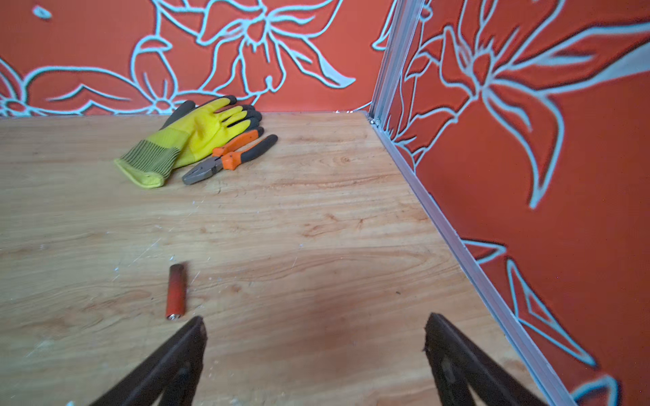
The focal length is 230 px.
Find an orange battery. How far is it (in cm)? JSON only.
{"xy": [175, 292], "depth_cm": 22.0}
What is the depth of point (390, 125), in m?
0.531
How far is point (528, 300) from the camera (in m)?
0.274
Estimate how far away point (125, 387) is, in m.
0.062
